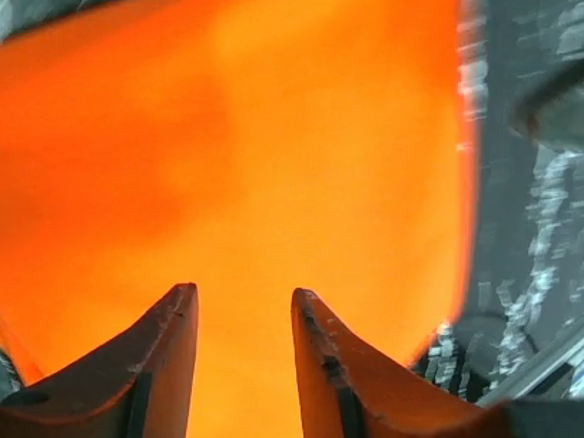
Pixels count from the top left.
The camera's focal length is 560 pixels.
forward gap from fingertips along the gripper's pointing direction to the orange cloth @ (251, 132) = 69 millimetres
